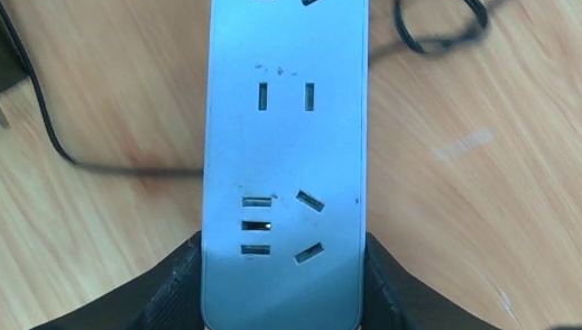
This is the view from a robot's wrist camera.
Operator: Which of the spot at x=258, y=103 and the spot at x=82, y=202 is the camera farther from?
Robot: spot at x=82, y=202
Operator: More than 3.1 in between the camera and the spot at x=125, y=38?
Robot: Yes.
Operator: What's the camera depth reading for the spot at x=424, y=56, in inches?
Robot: 6.5
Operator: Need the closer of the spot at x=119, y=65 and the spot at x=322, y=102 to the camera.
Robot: spot at x=322, y=102
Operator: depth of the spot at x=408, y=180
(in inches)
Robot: 6.4
